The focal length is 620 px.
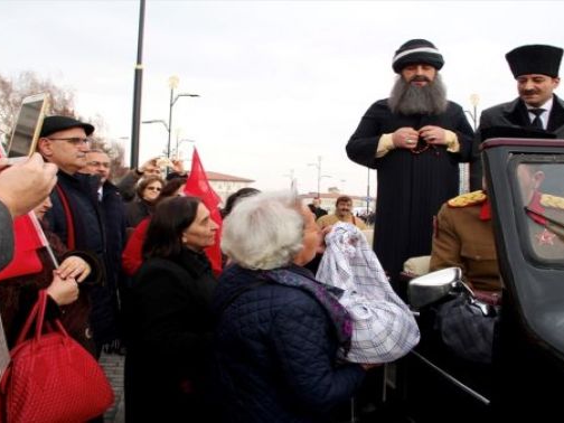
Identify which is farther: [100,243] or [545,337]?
[100,243]

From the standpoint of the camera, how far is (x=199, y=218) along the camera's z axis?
11.7ft

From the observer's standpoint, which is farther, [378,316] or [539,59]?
[539,59]

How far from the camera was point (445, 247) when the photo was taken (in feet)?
9.50

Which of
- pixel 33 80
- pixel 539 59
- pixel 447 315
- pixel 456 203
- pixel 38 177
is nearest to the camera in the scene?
pixel 38 177

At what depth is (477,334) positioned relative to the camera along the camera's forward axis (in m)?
2.13

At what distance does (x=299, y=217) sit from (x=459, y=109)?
1.92m

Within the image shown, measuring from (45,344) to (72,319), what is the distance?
409 mm

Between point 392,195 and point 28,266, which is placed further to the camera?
point 392,195

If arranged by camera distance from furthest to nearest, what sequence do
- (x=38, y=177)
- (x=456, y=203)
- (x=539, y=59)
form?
(x=539, y=59) → (x=456, y=203) → (x=38, y=177)

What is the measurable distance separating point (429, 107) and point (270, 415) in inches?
87.0

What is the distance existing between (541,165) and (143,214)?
17.4 ft

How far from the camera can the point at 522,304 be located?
1891 millimetres

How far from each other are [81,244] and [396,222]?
1947 millimetres

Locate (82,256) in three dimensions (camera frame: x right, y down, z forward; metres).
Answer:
(-0.99, 0.22, 3.09)

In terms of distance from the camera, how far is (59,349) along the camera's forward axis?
2.49 m

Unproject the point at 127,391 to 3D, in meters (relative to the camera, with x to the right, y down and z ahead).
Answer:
(-0.88, 1.02, 3.53)

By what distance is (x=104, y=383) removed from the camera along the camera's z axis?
2650mm

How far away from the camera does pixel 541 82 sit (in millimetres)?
3582

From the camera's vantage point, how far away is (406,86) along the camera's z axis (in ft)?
12.4

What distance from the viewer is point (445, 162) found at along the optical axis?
3.65m

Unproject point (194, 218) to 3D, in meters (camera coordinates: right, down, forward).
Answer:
(-0.50, 0.04, 3.53)

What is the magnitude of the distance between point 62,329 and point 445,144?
7.50 feet
